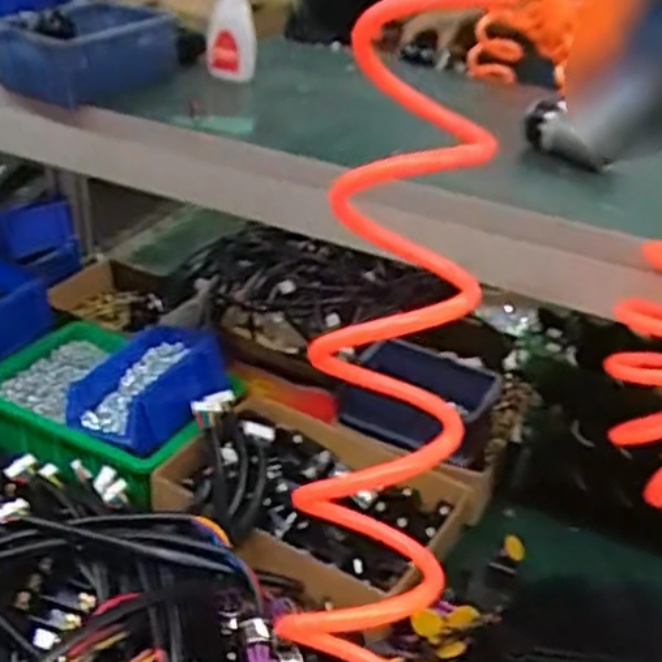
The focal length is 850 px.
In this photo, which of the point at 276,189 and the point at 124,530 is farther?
the point at 124,530

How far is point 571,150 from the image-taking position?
0.619 meters

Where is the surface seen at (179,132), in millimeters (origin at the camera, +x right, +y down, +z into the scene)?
(-113, -148, 631)

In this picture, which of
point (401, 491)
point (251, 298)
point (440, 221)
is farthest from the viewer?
point (251, 298)

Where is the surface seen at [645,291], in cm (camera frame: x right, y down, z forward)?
(20.5, -2.6, 56.1)

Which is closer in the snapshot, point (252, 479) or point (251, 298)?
point (252, 479)

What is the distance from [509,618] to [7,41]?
62.9cm

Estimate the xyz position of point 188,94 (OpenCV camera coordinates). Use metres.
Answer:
(-0.121, -0.200, 0.717)

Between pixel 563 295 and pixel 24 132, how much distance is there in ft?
1.448

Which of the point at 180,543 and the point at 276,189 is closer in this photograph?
the point at 276,189

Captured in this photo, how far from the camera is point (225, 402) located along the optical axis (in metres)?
0.881

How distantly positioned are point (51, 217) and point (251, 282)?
275mm

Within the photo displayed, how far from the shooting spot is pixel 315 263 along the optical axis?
3.509ft

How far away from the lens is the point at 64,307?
1115 mm

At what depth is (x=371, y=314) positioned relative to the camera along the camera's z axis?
1.032 metres

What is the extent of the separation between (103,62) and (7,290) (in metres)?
0.371

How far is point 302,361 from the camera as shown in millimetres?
913

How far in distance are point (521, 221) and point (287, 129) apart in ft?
0.736

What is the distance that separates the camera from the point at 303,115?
0.700 m

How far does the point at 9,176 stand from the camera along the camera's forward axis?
113.1 cm

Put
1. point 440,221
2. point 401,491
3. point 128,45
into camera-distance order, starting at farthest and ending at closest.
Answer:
point 401,491
point 128,45
point 440,221

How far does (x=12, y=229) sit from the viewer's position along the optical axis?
1.064 m

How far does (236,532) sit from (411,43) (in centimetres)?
144.7
